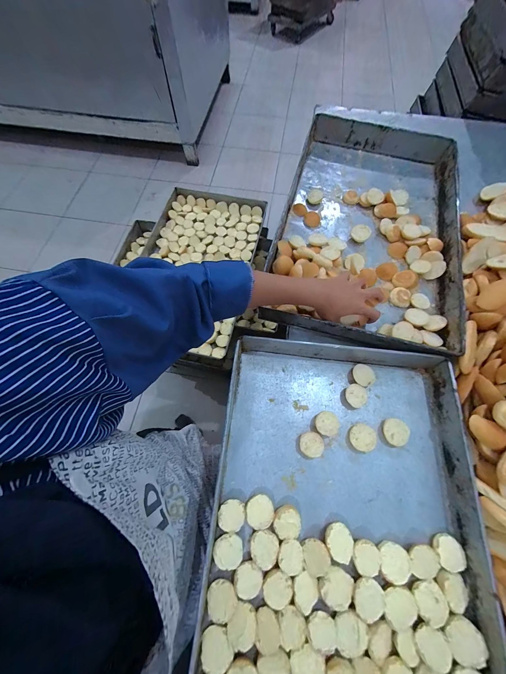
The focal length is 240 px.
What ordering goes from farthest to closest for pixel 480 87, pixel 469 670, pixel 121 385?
1. pixel 480 87
2. pixel 469 670
3. pixel 121 385

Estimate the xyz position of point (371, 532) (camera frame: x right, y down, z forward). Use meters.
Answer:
(0.176, 0.294, 0.360)

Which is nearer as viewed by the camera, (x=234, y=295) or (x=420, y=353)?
(x=234, y=295)

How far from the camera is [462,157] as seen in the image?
66.5 centimetres

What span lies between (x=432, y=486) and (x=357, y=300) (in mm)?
317

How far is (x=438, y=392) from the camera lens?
42.3cm

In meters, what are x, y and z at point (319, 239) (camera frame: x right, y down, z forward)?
(0.149, -0.219, 0.559)

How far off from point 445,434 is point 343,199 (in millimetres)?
557

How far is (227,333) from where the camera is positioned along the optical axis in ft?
2.359

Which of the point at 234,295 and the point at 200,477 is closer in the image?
the point at 234,295

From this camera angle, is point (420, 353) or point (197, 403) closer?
point (420, 353)

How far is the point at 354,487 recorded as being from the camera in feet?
1.266

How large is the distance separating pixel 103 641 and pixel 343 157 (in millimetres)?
936

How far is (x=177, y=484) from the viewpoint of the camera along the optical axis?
36.8 centimetres

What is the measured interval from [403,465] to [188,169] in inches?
70.76

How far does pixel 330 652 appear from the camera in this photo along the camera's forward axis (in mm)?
299

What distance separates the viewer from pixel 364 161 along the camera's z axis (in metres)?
0.676

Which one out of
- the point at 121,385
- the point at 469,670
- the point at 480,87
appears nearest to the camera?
the point at 121,385

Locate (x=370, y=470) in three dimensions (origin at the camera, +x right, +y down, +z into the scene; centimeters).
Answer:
(19.0, 22.0, 39.6)

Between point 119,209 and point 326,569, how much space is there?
1.828m

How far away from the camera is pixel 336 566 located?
1.094 ft

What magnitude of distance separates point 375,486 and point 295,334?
0.289 m

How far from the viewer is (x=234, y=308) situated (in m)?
0.379
